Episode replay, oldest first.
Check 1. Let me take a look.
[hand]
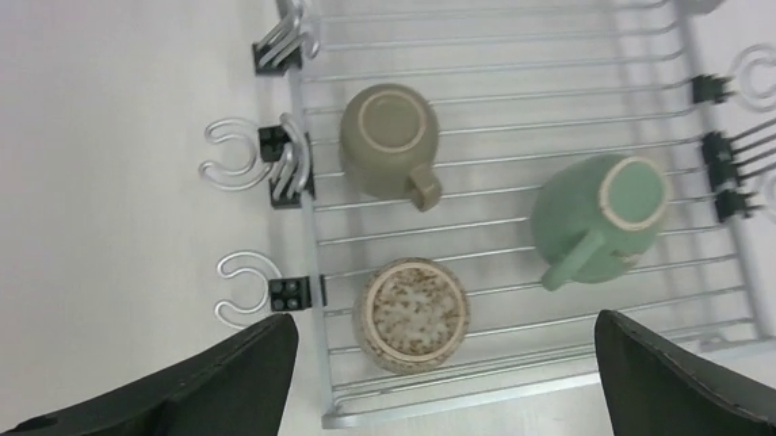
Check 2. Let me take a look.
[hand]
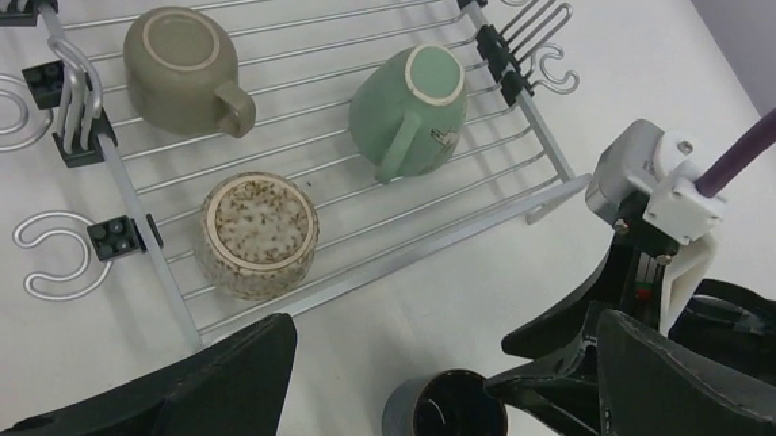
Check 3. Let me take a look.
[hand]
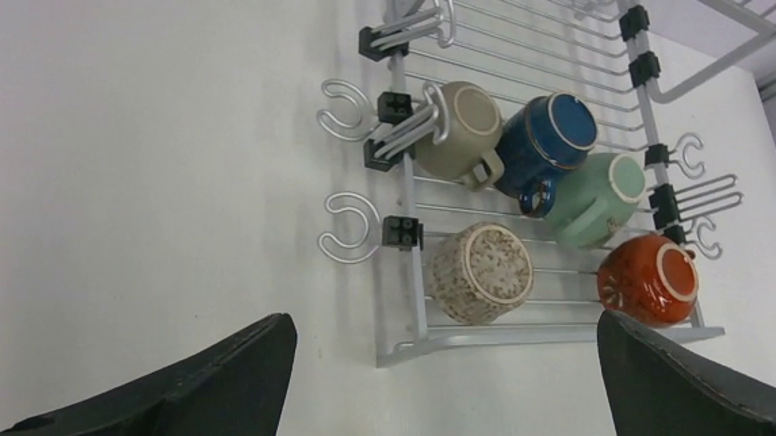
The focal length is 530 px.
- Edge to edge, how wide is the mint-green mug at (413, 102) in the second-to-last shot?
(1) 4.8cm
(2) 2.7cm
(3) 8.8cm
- (3)
